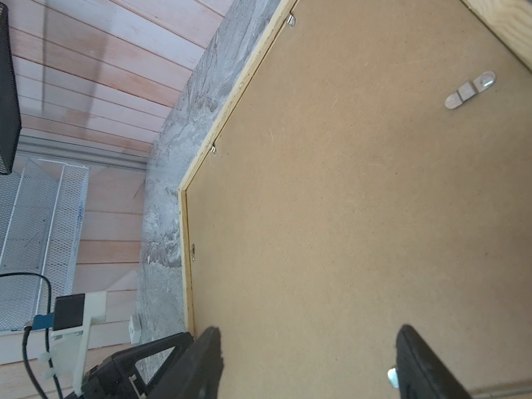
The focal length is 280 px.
Operator: How far away is the brown backing board at (379,210) from the hand's fingertips?
[1] 4.0 in [2] 2.4 in
Robot: 1
